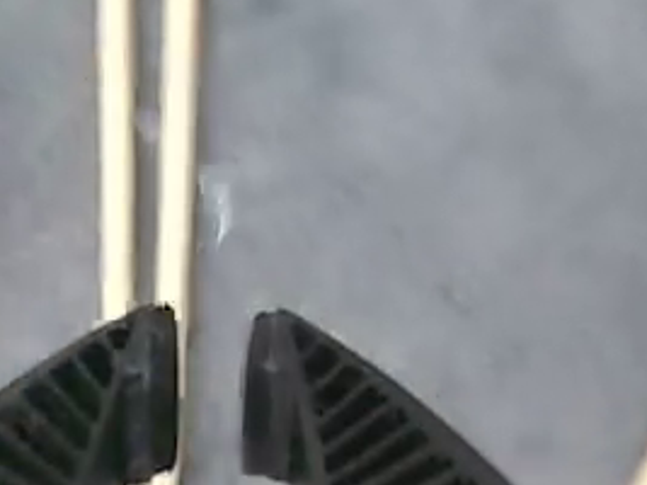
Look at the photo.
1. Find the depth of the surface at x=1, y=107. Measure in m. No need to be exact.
0.22
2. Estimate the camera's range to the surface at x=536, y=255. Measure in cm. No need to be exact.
23
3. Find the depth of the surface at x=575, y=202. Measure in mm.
233
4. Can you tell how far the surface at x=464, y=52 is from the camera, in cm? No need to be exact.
22
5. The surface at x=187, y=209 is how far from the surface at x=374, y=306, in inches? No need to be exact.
2
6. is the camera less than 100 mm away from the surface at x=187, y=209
no
